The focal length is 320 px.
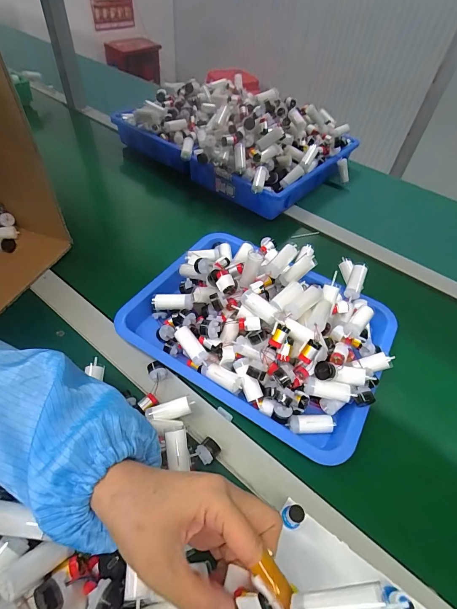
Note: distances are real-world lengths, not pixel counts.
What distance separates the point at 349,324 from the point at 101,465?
319 mm

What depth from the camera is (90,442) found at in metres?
0.233

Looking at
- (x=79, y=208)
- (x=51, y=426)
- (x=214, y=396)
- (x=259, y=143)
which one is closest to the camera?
(x=51, y=426)

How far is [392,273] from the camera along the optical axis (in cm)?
57.0

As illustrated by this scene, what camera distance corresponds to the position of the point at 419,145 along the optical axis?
182.0 cm

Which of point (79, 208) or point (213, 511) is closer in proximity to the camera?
point (213, 511)

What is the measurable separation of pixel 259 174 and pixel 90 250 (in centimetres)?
84.9

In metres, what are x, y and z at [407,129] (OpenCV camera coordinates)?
(1.019, -0.995, 1.843)

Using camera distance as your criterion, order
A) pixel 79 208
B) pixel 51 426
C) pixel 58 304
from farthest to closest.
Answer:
pixel 79 208 → pixel 58 304 → pixel 51 426

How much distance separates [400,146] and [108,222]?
175.3 cm

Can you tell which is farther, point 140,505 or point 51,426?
point 51,426

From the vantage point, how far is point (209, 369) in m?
0.383

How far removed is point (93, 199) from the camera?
1.052 meters

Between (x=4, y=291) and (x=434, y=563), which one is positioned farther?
(x=4, y=291)

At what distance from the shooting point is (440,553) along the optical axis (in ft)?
1.047

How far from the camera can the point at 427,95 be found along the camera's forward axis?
1720mm

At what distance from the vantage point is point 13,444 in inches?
9.46

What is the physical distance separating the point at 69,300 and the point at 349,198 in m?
0.603

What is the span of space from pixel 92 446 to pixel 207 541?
0.357 ft

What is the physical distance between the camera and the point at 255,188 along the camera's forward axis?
575 millimetres

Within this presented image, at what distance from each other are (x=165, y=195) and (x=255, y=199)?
1.093 feet

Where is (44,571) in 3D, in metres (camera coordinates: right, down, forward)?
(-0.134, 0.195, 0.236)

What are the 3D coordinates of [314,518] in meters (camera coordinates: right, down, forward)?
(0.086, 0.213, 0.322)
